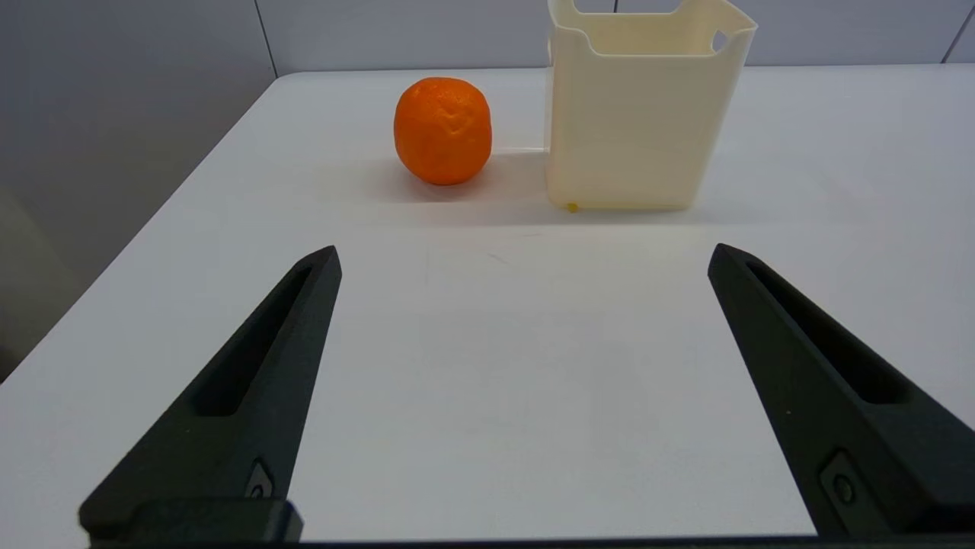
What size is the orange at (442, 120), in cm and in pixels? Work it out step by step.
Real size ≈ 7.6 cm
Endpoints: (442, 77), (442, 184)
Size in pixels = 184 − 77 = 107 px
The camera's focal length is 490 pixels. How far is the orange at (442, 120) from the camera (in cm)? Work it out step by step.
Depth = focal length × real size ÷ size in pixels = 490 × 7.6 ÷ 107 = 34.8 cm
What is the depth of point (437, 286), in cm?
29.8
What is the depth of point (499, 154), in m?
0.42
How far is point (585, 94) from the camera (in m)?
0.30
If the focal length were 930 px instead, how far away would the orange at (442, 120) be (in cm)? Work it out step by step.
Depth = focal length × real size ÷ size in pixels = 930 × 7.6 ÷ 107 = 66.1 cm
